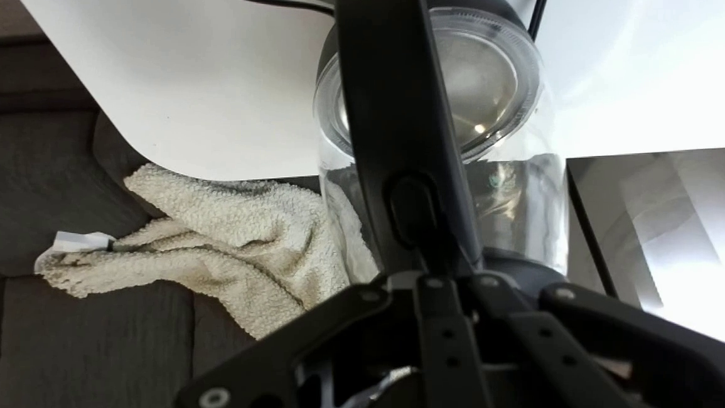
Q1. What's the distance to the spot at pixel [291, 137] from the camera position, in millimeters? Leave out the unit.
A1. 432

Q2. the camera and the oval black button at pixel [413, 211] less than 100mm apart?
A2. No.

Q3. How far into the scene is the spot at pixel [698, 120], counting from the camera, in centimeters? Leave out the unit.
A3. 44.1

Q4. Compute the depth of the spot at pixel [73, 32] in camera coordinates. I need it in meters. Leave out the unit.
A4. 0.327

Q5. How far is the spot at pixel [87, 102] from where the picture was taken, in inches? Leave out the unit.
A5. 38.5

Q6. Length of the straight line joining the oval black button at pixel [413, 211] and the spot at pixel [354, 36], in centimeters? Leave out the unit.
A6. 6.5

